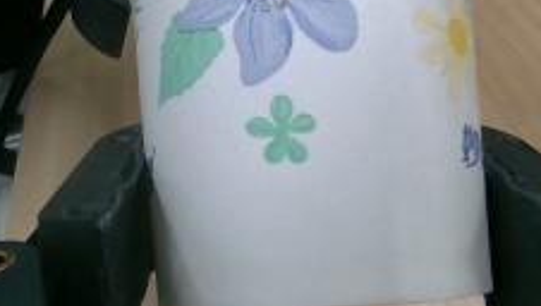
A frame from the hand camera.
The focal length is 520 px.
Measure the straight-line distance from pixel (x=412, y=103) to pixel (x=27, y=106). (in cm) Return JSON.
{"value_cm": 33.9}

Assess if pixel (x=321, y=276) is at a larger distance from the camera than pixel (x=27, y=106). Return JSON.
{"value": false}

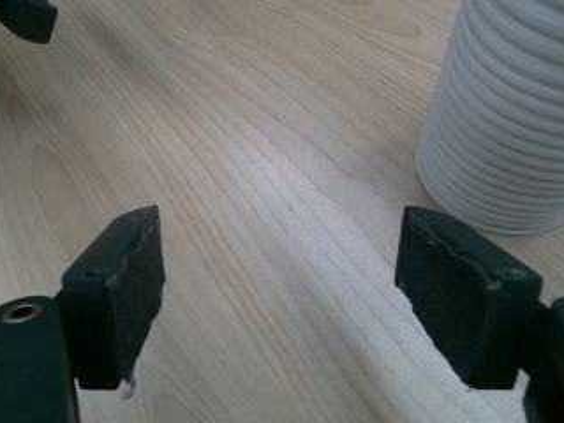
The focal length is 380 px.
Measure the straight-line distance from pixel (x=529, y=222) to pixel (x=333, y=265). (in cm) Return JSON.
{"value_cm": 7.8}

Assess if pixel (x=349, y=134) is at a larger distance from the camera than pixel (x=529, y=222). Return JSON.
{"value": true}

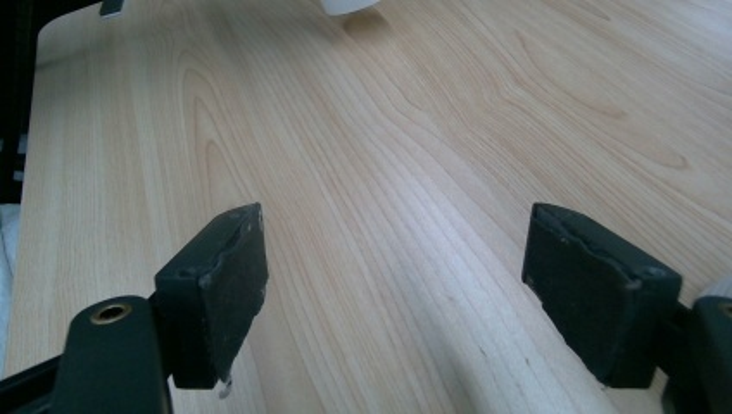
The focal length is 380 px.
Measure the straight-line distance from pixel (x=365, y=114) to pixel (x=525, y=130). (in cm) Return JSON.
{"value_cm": 9.7}

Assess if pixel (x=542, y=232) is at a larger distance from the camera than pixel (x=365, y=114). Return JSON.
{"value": false}

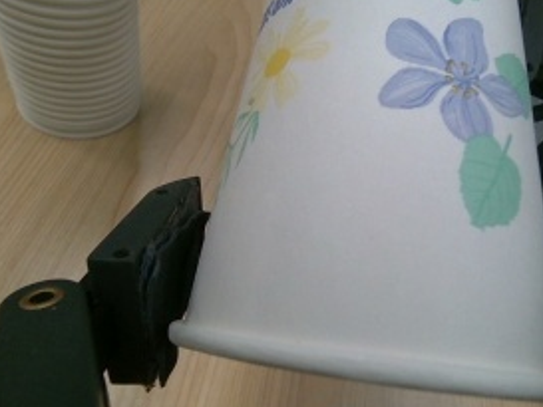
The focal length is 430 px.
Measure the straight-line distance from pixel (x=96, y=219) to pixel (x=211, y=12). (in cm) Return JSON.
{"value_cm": 23.4}

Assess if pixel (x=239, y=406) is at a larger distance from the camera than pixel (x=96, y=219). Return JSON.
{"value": false}

